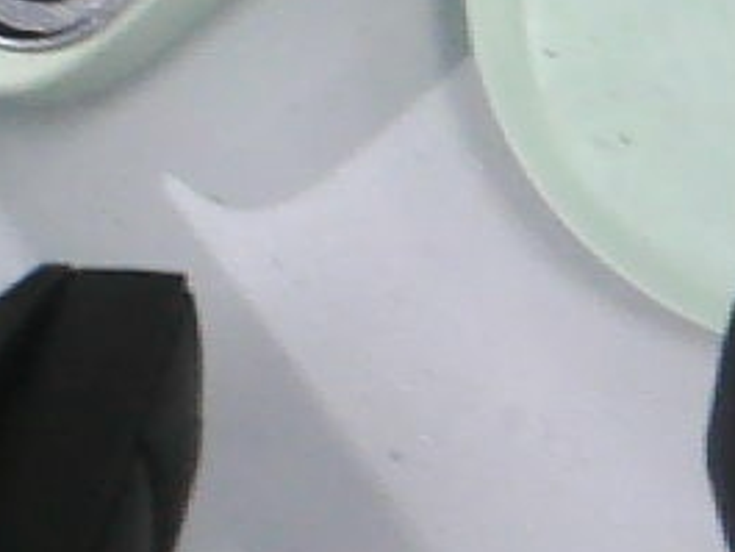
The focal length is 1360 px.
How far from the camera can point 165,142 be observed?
0.347 metres

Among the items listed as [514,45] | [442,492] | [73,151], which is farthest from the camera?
[73,151]

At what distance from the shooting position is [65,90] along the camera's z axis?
304 mm

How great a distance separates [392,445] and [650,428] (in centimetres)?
6.0

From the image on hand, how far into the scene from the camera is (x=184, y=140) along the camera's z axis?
34.6cm

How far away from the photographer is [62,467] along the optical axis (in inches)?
3.69

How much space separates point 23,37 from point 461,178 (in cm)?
10.5

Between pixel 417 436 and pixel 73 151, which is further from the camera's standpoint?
pixel 73 151

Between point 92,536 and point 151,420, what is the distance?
15 millimetres

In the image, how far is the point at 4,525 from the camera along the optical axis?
89 millimetres

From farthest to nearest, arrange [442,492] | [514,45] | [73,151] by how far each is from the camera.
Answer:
[73,151], [442,492], [514,45]

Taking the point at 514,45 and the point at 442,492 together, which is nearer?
the point at 514,45

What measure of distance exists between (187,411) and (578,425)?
0.214m

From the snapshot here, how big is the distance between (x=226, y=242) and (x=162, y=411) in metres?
0.240

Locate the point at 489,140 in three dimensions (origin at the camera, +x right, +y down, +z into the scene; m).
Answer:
(0.029, -0.032, 0.324)

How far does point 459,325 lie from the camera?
326mm

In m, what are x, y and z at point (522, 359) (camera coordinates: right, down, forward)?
(0.036, 0.019, 0.321)

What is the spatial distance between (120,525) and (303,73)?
0.255 m

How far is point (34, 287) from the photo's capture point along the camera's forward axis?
0.112 metres

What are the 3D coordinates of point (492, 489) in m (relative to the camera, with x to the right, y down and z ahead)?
(0.029, 0.048, 0.322)

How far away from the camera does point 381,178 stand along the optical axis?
33.1 cm

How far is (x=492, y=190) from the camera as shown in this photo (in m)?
0.323

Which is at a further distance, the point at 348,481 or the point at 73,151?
the point at 73,151
